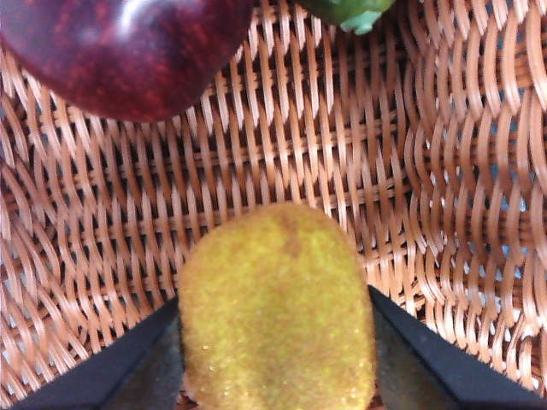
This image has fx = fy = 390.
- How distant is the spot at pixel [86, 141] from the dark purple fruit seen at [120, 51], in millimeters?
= 67
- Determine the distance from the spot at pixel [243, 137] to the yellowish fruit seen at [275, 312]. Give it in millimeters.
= 70
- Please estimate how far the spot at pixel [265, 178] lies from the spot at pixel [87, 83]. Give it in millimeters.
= 69
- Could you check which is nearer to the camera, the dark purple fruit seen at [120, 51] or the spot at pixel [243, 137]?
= dark purple fruit seen at [120, 51]
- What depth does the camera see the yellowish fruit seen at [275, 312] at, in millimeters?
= 92
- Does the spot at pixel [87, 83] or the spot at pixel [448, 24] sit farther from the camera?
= spot at pixel [448, 24]
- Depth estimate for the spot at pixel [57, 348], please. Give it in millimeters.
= 143
